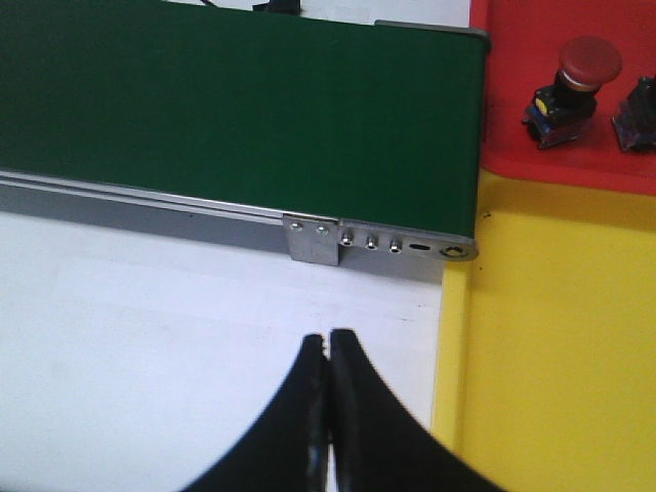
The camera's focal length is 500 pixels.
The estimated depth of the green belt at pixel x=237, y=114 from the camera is 31.8 cm.
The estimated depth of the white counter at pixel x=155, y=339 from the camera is 33.4 cm.
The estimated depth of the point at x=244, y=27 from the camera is 34.6 cm.
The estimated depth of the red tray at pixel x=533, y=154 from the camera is 37.6 cm.
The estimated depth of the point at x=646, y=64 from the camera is 41.0 cm.
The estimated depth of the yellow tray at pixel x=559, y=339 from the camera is 32.2 cm.
